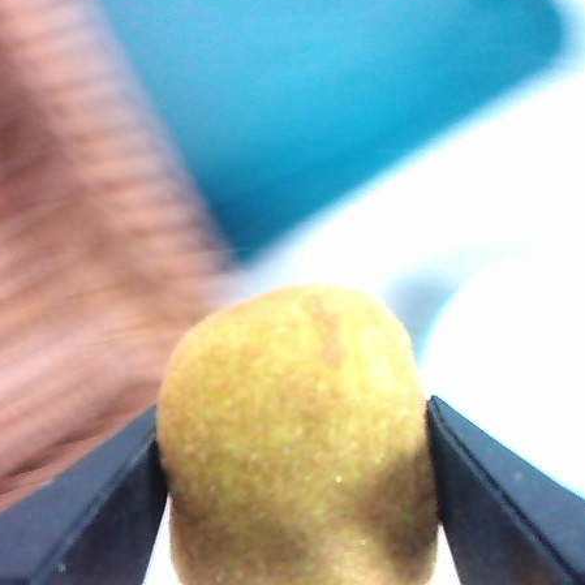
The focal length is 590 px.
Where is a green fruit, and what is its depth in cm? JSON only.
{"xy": [296, 457], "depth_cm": 9.6}
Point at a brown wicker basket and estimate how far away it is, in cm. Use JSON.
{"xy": [44, 279], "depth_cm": 25.3}
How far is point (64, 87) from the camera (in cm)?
21.5
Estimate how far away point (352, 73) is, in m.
0.31
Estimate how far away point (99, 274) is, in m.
0.24
